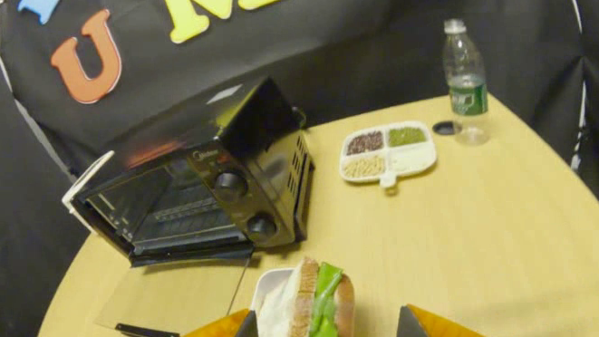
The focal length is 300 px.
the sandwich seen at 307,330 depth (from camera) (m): 0.168
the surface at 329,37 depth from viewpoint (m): 0.626
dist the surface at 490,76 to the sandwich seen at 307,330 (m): 0.757
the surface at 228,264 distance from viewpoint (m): 0.416
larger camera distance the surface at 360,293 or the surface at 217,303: surface at 217,303
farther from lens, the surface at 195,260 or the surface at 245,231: surface at 195,260
